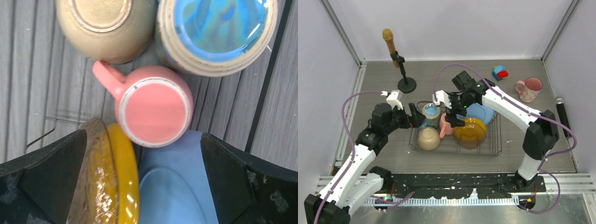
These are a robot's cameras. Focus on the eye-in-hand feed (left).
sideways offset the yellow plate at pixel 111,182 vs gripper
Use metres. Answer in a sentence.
Lining my fingers up with the yellow plate at pixel 111,182 takes a sideways move of 0.029 metres left.

